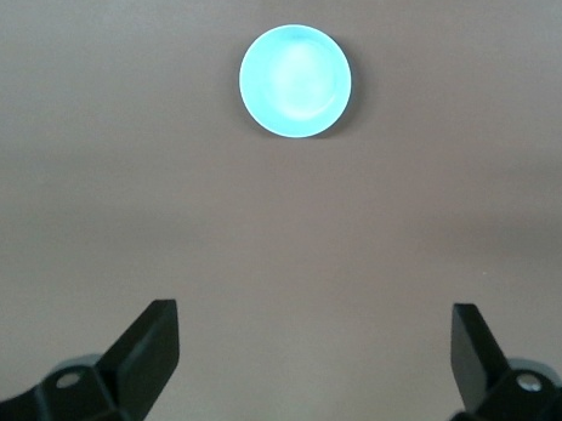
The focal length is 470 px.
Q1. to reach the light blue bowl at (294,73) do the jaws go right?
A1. no

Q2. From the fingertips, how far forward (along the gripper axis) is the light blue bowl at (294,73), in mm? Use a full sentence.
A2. Ignoring sideways offset, the light blue bowl at (294,73) is ahead of the fingertips along the approach axis by 389 millimeters.

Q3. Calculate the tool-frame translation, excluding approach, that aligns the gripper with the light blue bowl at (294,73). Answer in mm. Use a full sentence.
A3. The gripper should go 50 millimeters to the left and 95 millimeters up.

